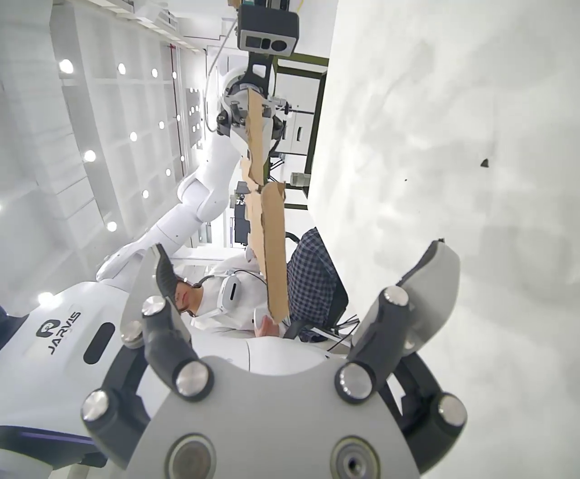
The scene depth at the spot at pixel (210, 34) is 505 centimeters.
Seen from the camera, the spot at pixel (123, 164) lies at a depth of 471 centimeters.
Seen from the camera, the spot at pixel (370, 140) lies at a depth of 37 centimeters.
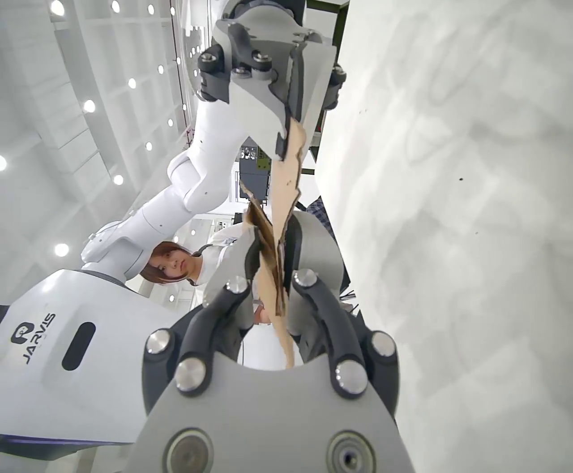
The scene depth at the spot at pixel (416, 61) is 23 centimeters.
Seen from the camera, the spot at pixel (56, 214) lies at a depth of 343 centimeters.
Seen from the camera, the spot at pixel (193, 19) lies at a depth of 508 centimeters.
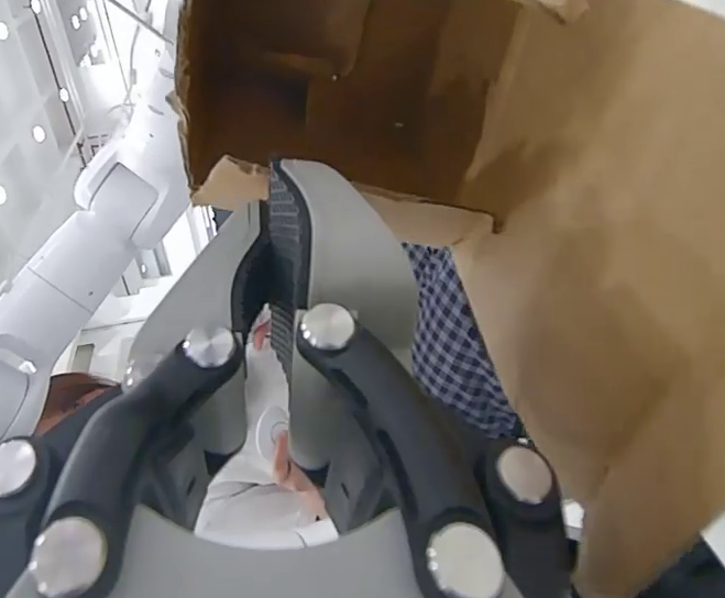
The scene depth at the spot at pixel (23, 424) is 51 centimeters.
Seen from the camera, the spot at pixel (500, 523) lies at a depth of 7 centimeters.
Seen from the camera, the spot at pixel (149, 402) lies at a depth of 7 centimeters.
